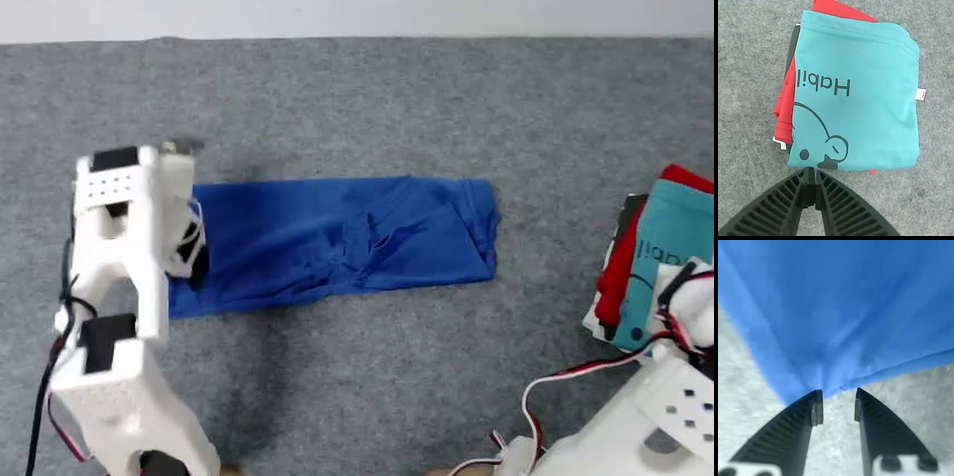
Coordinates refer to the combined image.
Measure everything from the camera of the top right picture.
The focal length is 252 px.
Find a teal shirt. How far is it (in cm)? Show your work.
Position in the image: (860, 106)
Opposite edges: (852, 170), (862, 20)
Span in pixels = √((862 - 852)² + (170 - 20)²) = 150 px
Physical span ≈ 16.3 cm
Distance = focal length × physical span / span in pixels = 252 × 16.3 / 150 = 27.4 cm
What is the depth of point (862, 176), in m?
0.34
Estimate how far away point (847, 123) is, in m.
0.27
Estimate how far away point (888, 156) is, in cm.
28.1
